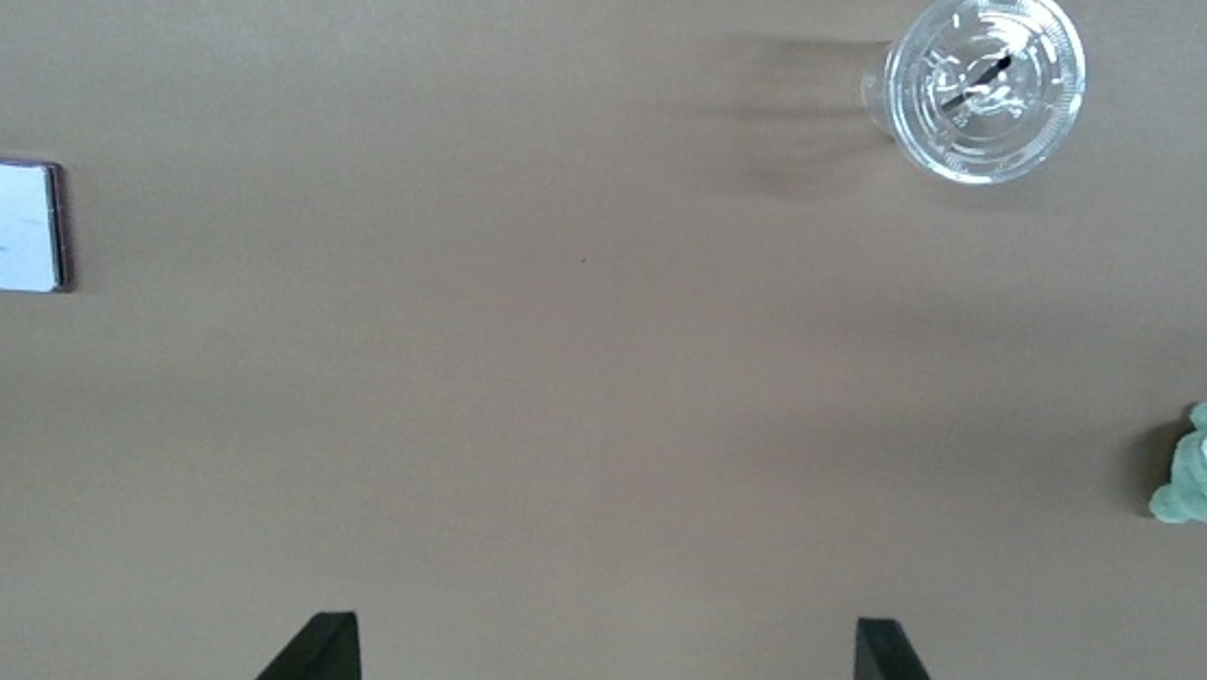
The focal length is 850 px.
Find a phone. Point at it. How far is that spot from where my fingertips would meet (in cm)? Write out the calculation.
Where the fingertips would meet: pixel (616, 639), depth ≈ 16.4 cm
Phone: pixel (16, 227), depth ≈ 54.6 cm
Forward = object depth - fingertip depth = 54.6 - 16.4 = 38.2 cm
Right of the fingertips ≈ -41.8 cm
Down from the fingertips ≈ -12.8 cm
Distance = √(forward² + right² + down²) = √(38.2² + (-41.8)² + (-12.8)²) = 58.1 cm
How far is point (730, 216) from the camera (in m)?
0.575
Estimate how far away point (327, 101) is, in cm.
54.8
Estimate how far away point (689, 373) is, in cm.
60.3
